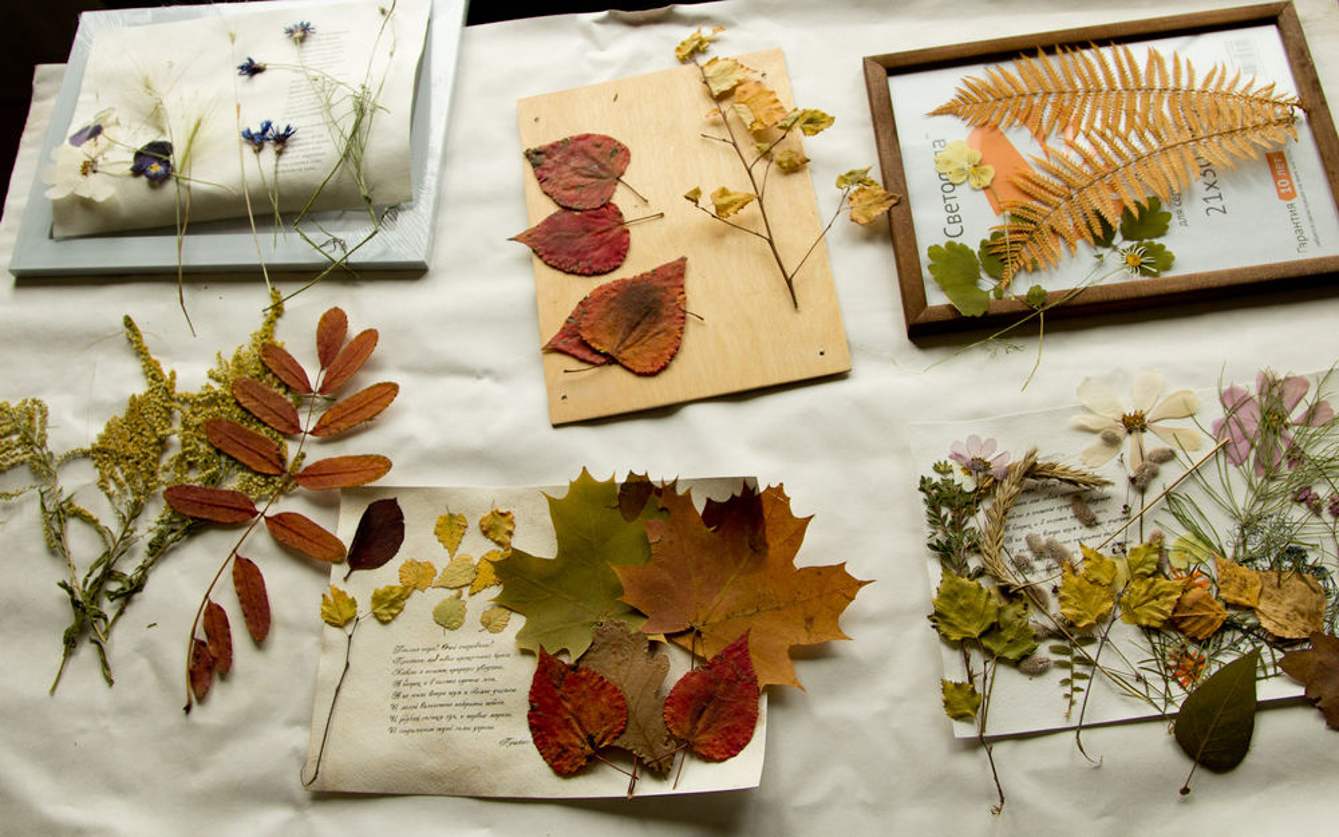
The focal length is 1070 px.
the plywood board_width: 231 millimetres
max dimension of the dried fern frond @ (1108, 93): 260 millimetres
